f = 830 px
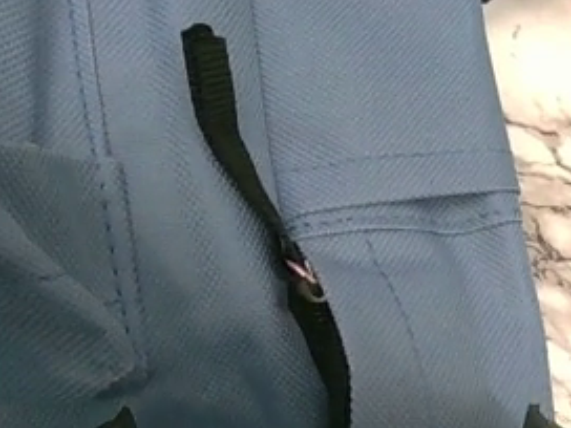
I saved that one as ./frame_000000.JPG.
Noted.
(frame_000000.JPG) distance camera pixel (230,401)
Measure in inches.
About 6.3 inches.
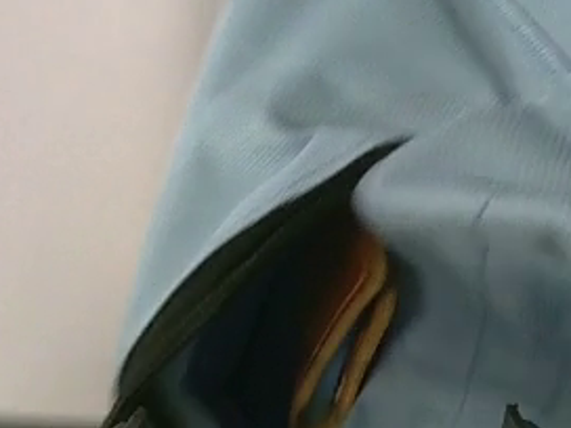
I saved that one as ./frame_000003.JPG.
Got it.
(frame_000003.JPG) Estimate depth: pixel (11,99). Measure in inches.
About 23.0 inches.
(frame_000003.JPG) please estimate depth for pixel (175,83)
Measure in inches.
About 24.6 inches.
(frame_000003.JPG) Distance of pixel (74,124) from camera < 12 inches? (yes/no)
No.
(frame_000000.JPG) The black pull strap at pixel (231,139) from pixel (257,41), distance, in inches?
About 0.9 inches.
